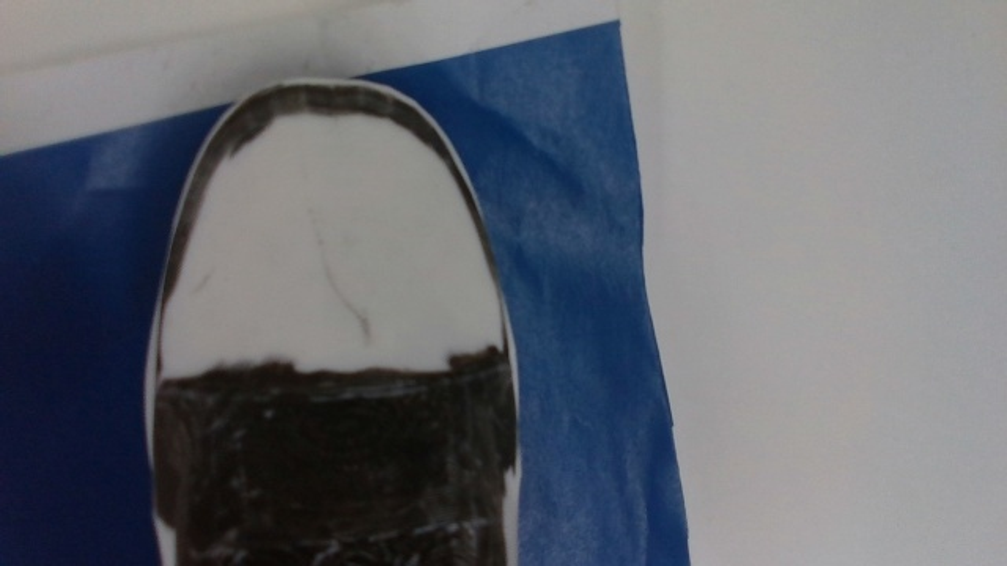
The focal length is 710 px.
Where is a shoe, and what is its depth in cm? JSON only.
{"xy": [334, 368], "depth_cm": 8.9}
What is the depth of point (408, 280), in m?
0.095
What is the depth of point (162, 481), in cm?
9.5
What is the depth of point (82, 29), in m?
0.101
